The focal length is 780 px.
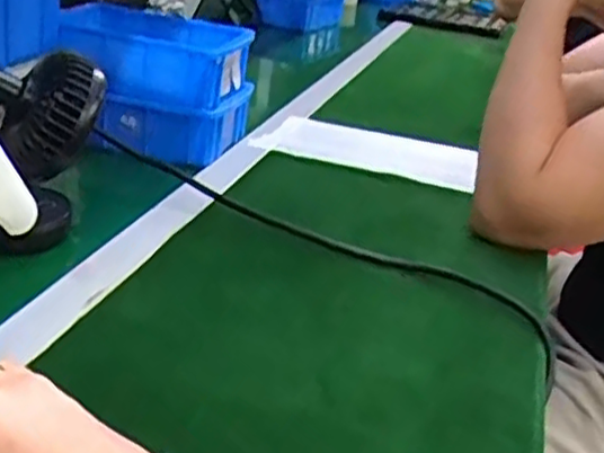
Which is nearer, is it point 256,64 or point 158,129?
point 158,129

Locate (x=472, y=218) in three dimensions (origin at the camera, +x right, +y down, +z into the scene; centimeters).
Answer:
(15.7, -0.8, 72.6)

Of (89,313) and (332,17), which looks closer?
(89,313)

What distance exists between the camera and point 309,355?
50.6 centimetres

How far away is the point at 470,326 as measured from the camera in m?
0.564

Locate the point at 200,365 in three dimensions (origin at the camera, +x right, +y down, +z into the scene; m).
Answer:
(-0.064, 0.087, 0.484)

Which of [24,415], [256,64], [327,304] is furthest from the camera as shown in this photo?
[256,64]

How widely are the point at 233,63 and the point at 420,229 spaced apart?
274 mm

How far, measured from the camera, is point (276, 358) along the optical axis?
506 millimetres

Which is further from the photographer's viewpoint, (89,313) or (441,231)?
(441,231)

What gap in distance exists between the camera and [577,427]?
0.801m

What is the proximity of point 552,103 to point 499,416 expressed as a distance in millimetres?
345

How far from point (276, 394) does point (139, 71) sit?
434mm

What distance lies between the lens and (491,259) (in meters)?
0.663

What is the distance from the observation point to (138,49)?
77.4 centimetres

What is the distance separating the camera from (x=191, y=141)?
0.794 metres

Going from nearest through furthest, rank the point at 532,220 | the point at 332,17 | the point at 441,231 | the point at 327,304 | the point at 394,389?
1. the point at 394,389
2. the point at 327,304
3. the point at 441,231
4. the point at 532,220
5. the point at 332,17

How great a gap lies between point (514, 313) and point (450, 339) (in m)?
0.072

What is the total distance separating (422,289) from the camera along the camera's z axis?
60.2cm

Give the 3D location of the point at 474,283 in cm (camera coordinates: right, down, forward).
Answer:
(13.7, 4.5, 62.6)

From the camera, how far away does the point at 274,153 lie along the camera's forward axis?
883 millimetres

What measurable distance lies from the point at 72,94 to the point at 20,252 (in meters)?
0.134
